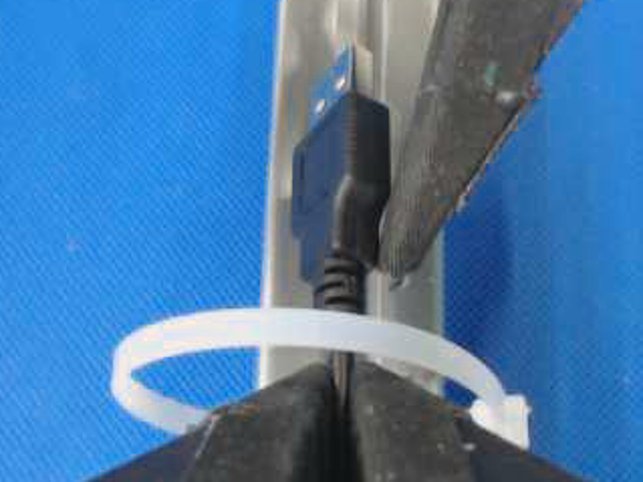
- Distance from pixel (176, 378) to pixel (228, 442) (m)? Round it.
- Pixel (228, 442) and pixel (176, 378) are 0.12 m apart.
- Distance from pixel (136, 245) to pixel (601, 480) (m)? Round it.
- Pixel (601, 480) and pixel (136, 245) are 0.10 m apart.
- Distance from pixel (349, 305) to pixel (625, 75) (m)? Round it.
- Pixel (625, 75) and pixel (349, 305) are 0.13 m apart.
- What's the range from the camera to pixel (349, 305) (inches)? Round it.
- From where the picture was taken, pixel (349, 305) is about 6 in away.
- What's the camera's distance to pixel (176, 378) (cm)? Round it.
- Seen from the camera, pixel (176, 378) lies at a depth of 23 cm.
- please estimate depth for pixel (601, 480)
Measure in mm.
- In camera coordinates, pixel (601, 480) has a depth of 225 mm.
